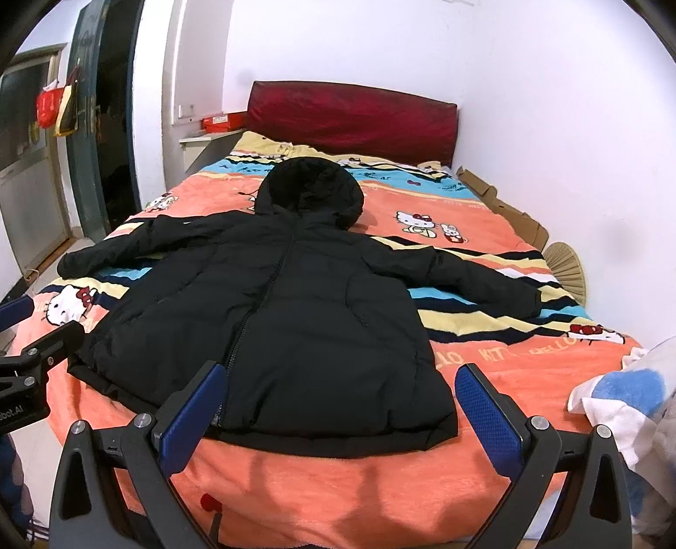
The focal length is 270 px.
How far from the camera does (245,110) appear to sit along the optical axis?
1.681 metres

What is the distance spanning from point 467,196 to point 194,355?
1.367 meters

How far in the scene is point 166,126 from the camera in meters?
1.166

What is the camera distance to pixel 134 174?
1.262 m

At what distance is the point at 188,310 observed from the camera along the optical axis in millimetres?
327

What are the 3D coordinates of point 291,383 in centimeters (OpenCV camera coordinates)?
(-4.6, 10.7, 24.9)

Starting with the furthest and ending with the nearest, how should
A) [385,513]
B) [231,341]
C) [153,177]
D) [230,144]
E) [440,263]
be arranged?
1. [230,144]
2. [153,177]
3. [440,263]
4. [231,341]
5. [385,513]

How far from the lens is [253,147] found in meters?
1.591

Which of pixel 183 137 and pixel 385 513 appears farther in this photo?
pixel 183 137

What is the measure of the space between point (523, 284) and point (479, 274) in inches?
5.60

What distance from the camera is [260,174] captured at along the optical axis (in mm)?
1253

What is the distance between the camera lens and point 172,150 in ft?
4.256

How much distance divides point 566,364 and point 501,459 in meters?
0.433

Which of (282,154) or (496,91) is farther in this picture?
(282,154)

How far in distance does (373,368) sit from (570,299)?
24.31 inches

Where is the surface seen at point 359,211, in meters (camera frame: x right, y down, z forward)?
(0.059, -0.177, 0.745)

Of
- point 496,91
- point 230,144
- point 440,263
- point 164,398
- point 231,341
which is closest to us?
point 164,398

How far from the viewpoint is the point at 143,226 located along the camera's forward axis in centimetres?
52.3

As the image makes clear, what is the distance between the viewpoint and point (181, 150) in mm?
1388

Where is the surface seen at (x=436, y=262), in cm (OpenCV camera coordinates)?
(20.4, -2.7, 53.3)

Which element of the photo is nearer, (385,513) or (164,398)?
(385,513)

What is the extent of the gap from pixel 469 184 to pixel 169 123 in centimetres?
183.8

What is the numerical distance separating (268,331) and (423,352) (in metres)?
0.197
